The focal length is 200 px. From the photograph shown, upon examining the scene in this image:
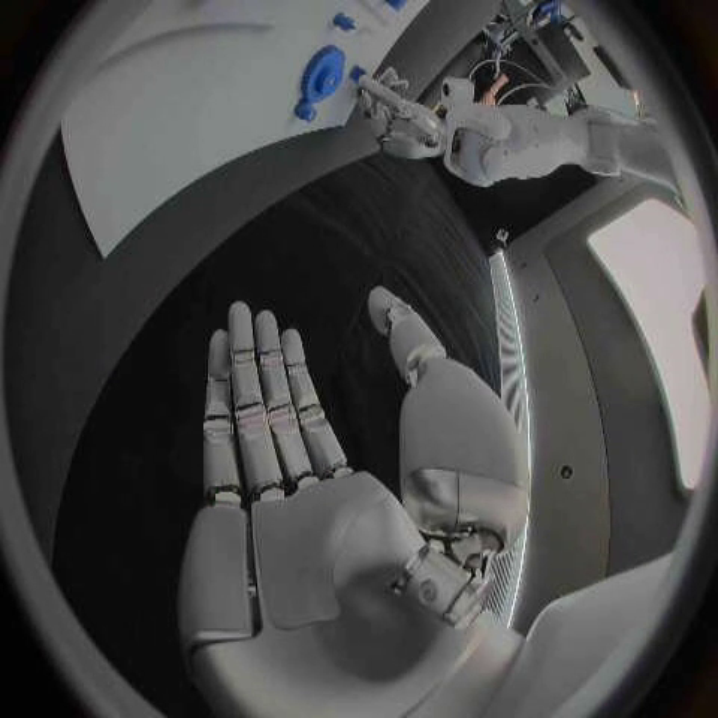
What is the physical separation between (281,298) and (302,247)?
0.20 m

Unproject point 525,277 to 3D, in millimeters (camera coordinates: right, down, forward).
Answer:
(1958, -735, 1724)

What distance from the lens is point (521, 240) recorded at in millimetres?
1945

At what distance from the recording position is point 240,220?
25.7cm

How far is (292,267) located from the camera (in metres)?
0.63

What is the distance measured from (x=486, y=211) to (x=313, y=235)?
2598 millimetres

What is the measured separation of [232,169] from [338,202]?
81.0cm

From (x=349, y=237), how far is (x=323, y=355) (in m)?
0.47

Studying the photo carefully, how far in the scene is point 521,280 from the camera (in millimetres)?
1774

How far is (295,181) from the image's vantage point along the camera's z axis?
32.4 centimetres

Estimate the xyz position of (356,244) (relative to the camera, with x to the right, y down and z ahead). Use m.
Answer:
(0.015, -0.404, 0.842)

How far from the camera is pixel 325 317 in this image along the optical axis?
65.7 cm

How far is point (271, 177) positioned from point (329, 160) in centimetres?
20.5

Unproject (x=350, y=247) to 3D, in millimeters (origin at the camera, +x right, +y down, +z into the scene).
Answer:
(-11, -379, 814)

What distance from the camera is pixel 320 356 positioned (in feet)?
2.01

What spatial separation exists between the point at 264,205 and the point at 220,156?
6.27 inches

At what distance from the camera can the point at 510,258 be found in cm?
205.8

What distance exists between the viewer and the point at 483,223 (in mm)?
2172
